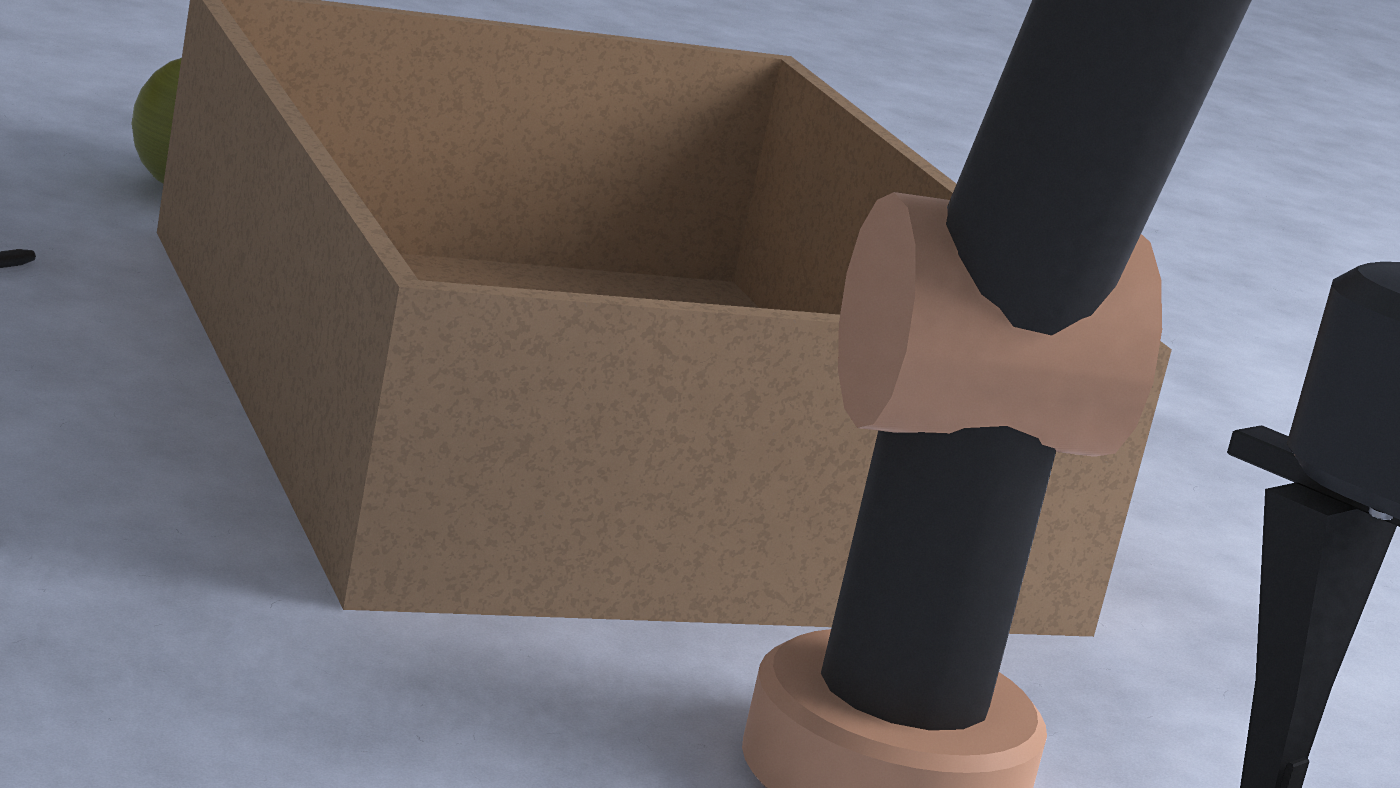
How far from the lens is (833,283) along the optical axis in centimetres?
132.4

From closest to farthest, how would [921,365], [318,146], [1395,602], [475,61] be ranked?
[921,365]
[318,146]
[1395,602]
[475,61]

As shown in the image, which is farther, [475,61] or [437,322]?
[475,61]

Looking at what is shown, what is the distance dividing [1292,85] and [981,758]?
1444 mm

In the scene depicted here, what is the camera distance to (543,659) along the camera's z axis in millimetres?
983

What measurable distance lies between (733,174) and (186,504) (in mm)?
447

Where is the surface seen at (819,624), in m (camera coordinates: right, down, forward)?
(0.045, 0.086, 1.057)

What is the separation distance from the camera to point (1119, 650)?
1.094m

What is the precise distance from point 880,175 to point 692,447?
0.311 metres

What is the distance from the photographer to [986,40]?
2168mm

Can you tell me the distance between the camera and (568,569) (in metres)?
1.012

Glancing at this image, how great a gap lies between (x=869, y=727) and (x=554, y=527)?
158 millimetres

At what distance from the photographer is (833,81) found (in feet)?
6.326

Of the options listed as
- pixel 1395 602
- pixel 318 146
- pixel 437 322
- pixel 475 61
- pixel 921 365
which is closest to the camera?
pixel 921 365

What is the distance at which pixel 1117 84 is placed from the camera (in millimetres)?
796

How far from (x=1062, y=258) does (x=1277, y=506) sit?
0.790ft

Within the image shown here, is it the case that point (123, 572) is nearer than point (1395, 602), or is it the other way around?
point (123, 572)

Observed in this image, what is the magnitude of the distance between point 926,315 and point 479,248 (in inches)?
22.20

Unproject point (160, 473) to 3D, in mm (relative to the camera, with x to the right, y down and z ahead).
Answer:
(-203, 30, 1068)

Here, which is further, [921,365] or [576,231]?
[576,231]

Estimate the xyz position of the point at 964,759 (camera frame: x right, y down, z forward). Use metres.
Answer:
(0.084, 0.115, 0.896)

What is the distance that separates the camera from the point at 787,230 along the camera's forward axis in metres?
1.377

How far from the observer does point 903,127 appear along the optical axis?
1.842 metres
